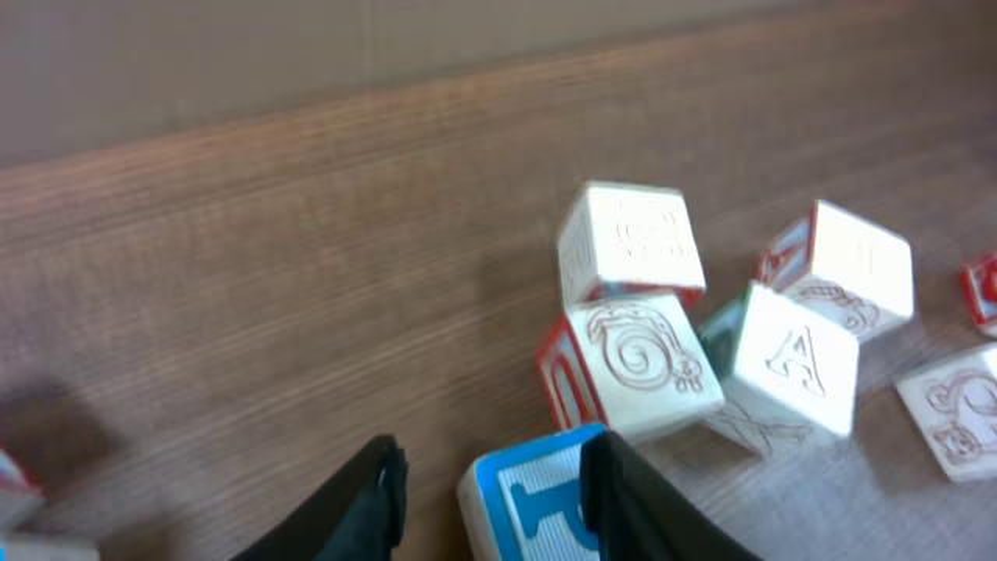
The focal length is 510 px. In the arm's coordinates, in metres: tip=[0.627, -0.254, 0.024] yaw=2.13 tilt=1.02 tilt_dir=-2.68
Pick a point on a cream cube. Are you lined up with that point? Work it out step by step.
Cream cube: pixel (835, 264)
Where the gripper would land if it went straight down: (491, 465)
Gap right in the image ≈ 0.100 m
Gap up in the image ≈ 0.060 m
Image right, in the arm's axes = (cos(yaw), sin(yaw)) = (cos(2.13), sin(2.13)) = (-0.531, 0.848)
Image up, in the arm's axes = (-sin(yaw), cos(yaw)) = (-0.848, -0.531)
Move = gap right · image right + gap up · image up = 0.100 · (-0.531, 0.848) + 0.060 · (-0.848, -0.531) = (-0.104, 0.053) m
Goal = tip + move = (0.627, -0.254) + (-0.104, 0.053) = (0.523, -0.201) m
Length of the move = √((-0.104)² + 0.053²) = 0.117 m
Lined up (within 0.02 m)? 0.117 ≥ 0.02, so no
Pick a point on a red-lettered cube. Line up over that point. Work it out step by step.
Red-lettered cube: pixel (628, 379)
Where the gripper would land if it went straight down: (491, 465)
Gap right in the image ≈ 0.034 m
Gap up in the image ≈ 0.021 m
Image right, in the arm's axes = (cos(yaw), sin(yaw)) = (cos(2.13), sin(2.13)) = (-0.531, 0.848)
Image up, in the arm's axes = (-sin(yaw), cos(yaw)) = (-0.848, -0.531)
Move = gap right · image right + gap up · image up = 0.034 · (-0.531, 0.848) + 0.021 · (-0.848, -0.531) = (-0.036, 0.018) m
Goal = tip + move = (0.627, -0.254) + (-0.036, 0.018) = (0.591, -0.236) m
Length of the move = √((-0.036)² + 0.018²) = 0.040 m
Lined up already (within 0.02 m)? 0.040 ≥ 0.02, so no
